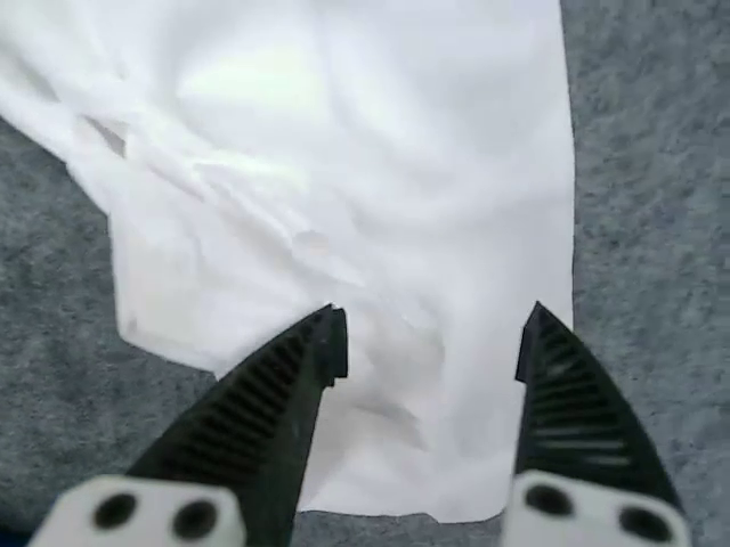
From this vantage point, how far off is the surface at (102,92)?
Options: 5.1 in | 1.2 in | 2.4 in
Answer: 5.1 in
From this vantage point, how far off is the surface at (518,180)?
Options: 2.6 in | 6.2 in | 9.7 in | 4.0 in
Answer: 6.2 in
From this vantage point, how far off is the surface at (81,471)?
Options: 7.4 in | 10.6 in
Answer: 7.4 in
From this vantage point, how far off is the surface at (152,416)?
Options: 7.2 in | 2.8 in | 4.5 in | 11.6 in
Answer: 7.2 in
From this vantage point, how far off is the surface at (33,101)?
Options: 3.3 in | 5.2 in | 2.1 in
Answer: 5.2 in
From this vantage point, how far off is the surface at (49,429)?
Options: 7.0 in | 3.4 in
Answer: 7.0 in
